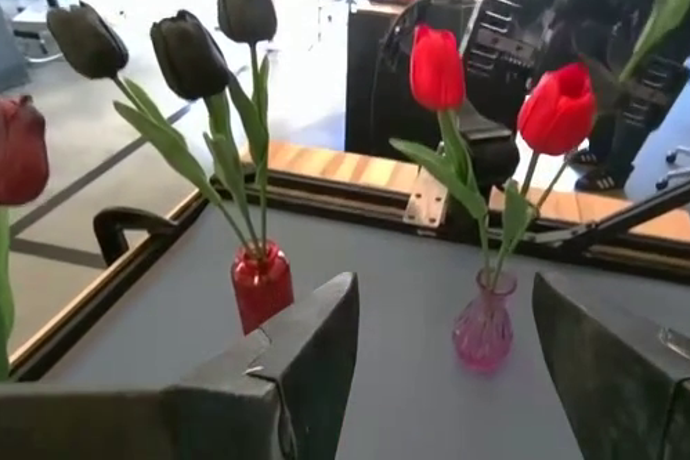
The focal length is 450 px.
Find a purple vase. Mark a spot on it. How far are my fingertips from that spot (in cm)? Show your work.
Where the fingertips would meet: at (447, 293), depth: about 11.0 cm
Purple vase: at (481, 328), depth: about 42.1 cm
Ahead = object depth - fingertip depth = 42.1 - 11.0 = 31.1 cm
Right of the fingertips: about 6.2 cm
Down from the fingertips: about 8.7 cm
Total distance = sqrt(ahead^2 + right^2 + down^2) = sqrt(31.1^2 + 6.2^2 + 8.7^2) = 32.9 cm
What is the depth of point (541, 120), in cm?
22.0
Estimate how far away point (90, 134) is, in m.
2.389
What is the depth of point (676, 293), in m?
0.566
